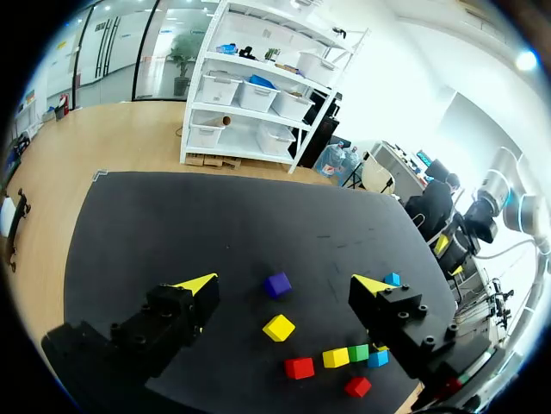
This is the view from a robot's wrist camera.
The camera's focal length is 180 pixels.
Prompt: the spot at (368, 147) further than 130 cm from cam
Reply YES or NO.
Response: YES

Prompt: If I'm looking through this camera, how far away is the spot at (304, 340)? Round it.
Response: 24 cm

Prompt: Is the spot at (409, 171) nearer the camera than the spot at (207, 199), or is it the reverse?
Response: the spot at (207, 199)

